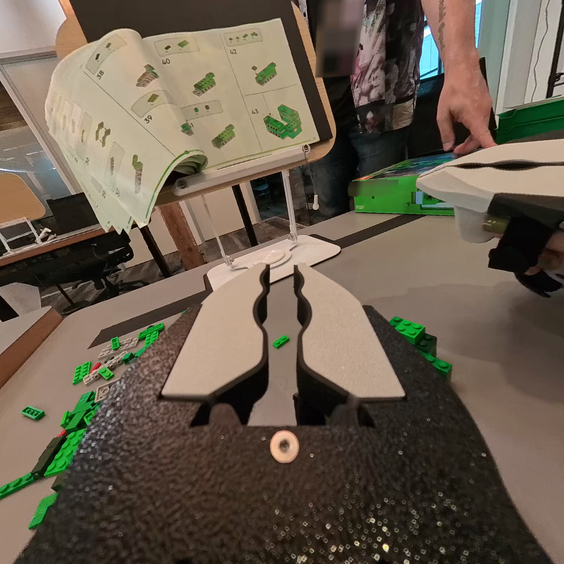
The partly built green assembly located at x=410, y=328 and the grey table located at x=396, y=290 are 0.100m apart.
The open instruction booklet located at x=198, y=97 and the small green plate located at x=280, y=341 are 0.341m apart.
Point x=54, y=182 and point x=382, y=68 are 3.826m apart.
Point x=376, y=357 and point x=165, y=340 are 0.069m apart.
